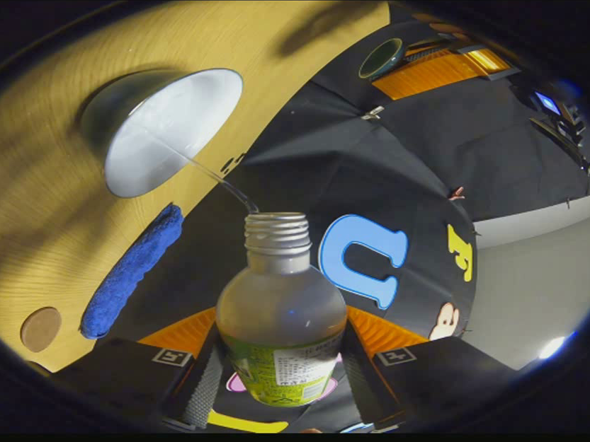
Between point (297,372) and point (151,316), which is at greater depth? Point (151,316)
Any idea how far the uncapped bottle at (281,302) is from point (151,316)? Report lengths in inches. 19 inches
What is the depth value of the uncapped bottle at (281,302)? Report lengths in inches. 3 inches
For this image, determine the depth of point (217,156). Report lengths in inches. 15 inches
